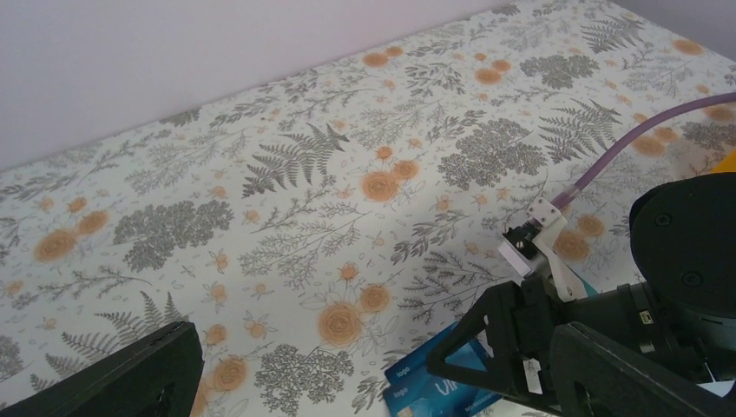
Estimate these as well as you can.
Operator: Where along the depth axis is pixel (x=307, y=188), counting from the camera?
[a] 453mm
[b] 718mm
Robot: [a]
Operator: how far away is pixel (x=455, y=371) from the camera in this shot
[a] 48mm
[b] 83mm
[c] 145mm
[d] 251mm
Robot: [d]
Operator: At what distance from the camera does pixel (x=186, y=268) appear?
[a] 389mm
[b] 667mm
Robot: [a]
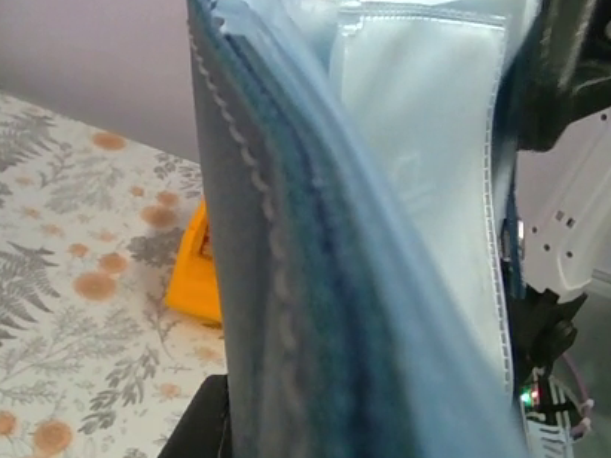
Operator: Where along the depth axis is pixel (x=85, y=43), counting from the camera?
[a] 889mm
[b] 1832mm
[c] 3777mm
Robot: [a]
Operator: how far away is pixel (x=564, y=421) from the camera in this shot
[a] 661mm
[b] 152mm
[c] 317mm
Robot: [a]
Operator: At what distance from the camera does pixel (x=149, y=385) appear?
[a] 840mm
[b] 555mm
Robot: [b]
